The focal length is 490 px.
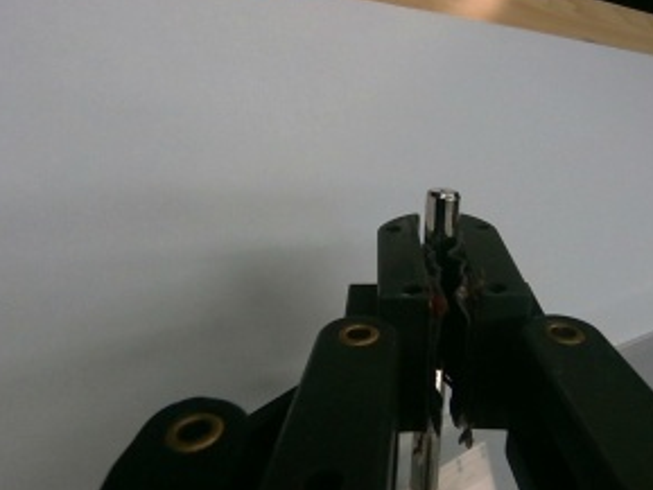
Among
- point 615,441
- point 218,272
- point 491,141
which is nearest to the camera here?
point 615,441

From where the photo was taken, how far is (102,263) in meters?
0.12

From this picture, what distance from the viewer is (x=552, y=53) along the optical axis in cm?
26.5

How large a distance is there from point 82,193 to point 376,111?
103mm

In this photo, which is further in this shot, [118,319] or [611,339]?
[611,339]

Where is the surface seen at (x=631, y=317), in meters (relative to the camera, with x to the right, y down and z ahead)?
(0.116, 0.028, 0.174)

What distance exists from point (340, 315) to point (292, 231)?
28 millimetres

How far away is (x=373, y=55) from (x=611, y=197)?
125mm

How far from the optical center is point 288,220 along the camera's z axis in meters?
0.14

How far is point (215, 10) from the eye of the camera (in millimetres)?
181

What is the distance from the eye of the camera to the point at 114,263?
4.80 inches

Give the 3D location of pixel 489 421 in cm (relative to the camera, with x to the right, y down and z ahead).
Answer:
(2.7, 2.9, 7.9)

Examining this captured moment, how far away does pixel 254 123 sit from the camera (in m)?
0.16

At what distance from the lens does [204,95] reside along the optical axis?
15.8 cm

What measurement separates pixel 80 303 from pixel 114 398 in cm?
2.3

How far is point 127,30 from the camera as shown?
0.531 ft

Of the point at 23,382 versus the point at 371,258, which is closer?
the point at 23,382

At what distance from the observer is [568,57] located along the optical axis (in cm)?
27.1

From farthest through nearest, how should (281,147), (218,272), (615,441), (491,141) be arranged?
(491,141), (281,147), (218,272), (615,441)

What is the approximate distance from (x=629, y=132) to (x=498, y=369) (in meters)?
0.24

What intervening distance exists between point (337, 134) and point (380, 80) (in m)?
0.04

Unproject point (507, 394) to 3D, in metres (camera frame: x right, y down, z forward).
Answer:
(0.029, 0.024, 0.076)

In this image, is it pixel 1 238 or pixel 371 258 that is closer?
pixel 1 238
